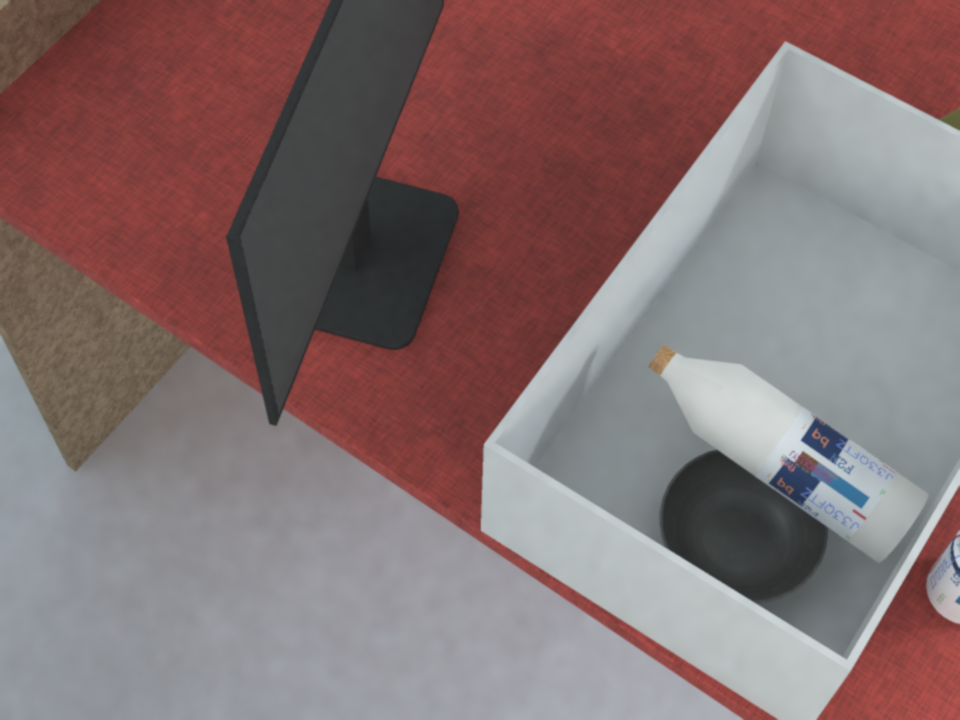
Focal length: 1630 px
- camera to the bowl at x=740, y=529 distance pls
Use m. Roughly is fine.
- 1.8m
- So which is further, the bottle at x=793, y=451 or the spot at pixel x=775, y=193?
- The spot at pixel x=775, y=193
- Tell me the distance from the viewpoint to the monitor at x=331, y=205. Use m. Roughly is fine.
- 1.7m
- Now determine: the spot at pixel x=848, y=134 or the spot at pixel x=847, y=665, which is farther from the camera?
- The spot at pixel x=848, y=134
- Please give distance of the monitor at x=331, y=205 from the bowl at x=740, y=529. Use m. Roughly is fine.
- 0.6m
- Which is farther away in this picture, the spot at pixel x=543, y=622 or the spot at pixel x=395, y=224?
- The spot at pixel x=543, y=622
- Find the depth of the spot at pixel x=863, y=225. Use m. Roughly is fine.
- 2.0m
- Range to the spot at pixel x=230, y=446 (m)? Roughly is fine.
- 2.8m
